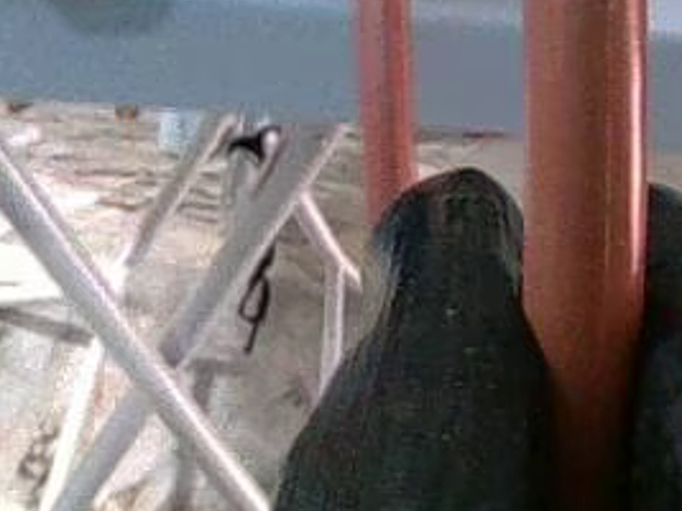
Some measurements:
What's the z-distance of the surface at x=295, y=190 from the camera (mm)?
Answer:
That's 616 mm.
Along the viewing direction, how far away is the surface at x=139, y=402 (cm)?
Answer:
It's about 70.1 cm away.
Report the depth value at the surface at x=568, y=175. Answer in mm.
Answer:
66 mm from the camera.
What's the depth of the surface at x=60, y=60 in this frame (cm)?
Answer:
Estimated at 30.0 cm.
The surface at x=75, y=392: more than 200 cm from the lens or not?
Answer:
No
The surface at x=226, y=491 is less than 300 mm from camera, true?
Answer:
No
